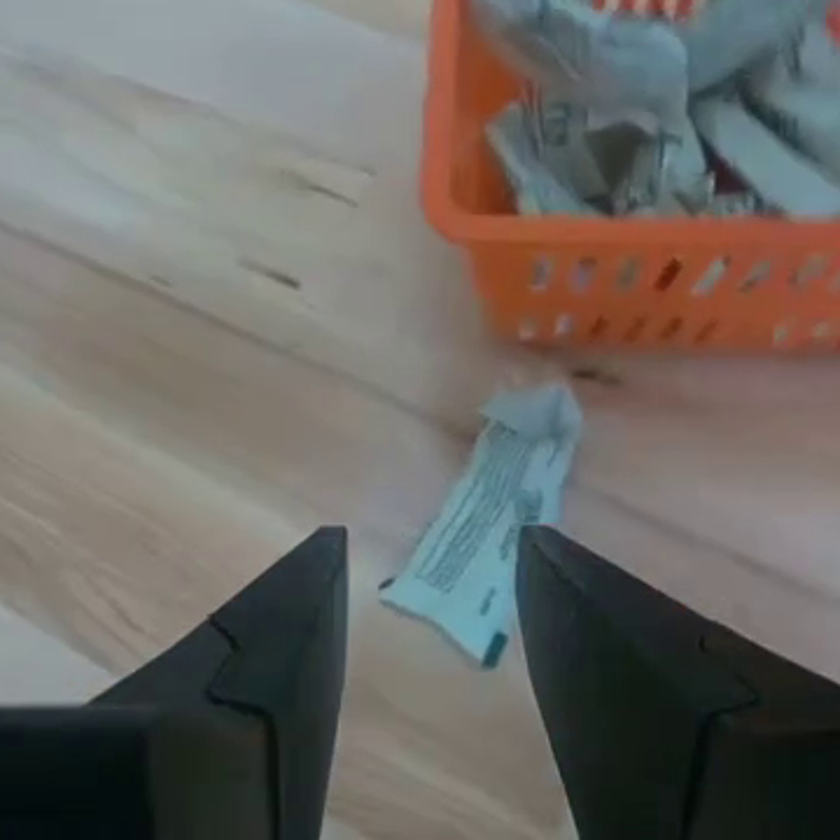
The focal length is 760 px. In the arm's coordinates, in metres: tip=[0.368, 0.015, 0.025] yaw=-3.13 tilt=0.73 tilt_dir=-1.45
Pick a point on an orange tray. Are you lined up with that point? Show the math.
Orange tray: pixel (703, 283)
Where the gripper would land if it went straight down: (438, 593)
Gap right in the picture ≈ 0.048 m
Gap up in the picture ≈ 0.047 m
Picture right, in the arm's axes = (cos(yaw), sin(yaw)) = (cos(-3.13), sin(-3.13)) = (-1.000, -0.012)
Picture up, in the arm's axes = (-sin(yaw), cos(yaw)) = (0.012, -1.000)
Move = gap right · picture right + gap up · picture up = 0.048 · (-1.000, -0.012) + 0.047 · (0.012, -1.000) = (-0.047, -0.048) m
New position = tip + move = (0.368, 0.015) + (-0.047, -0.048) = (0.321, -0.033) m
Distance to move = √((-0.047)² + (-0.048)²) = 0.067 m
Lined up (within 0.02 m)? 0.067 ≥ 0.02, so no
